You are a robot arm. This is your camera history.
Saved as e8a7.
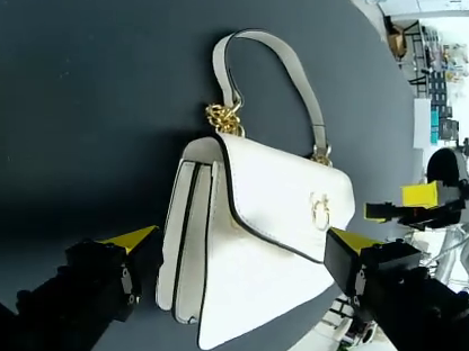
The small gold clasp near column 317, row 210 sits 189 mm from the camera.
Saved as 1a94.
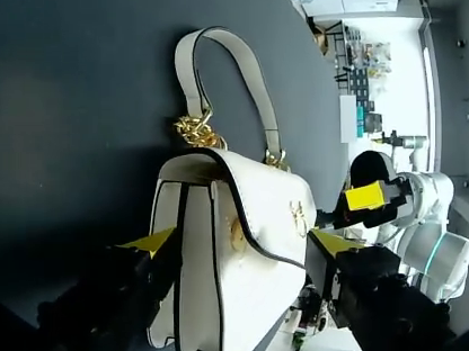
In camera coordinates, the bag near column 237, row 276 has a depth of 106 mm.
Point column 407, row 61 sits 3955 mm from the camera.
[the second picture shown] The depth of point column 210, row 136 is 159 mm.
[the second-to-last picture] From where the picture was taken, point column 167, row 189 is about 165 mm away.
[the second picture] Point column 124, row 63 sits 110 mm from the camera.
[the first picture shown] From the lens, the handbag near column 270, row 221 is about 146 mm away.
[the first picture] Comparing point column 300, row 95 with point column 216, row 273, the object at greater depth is point column 300, row 95.
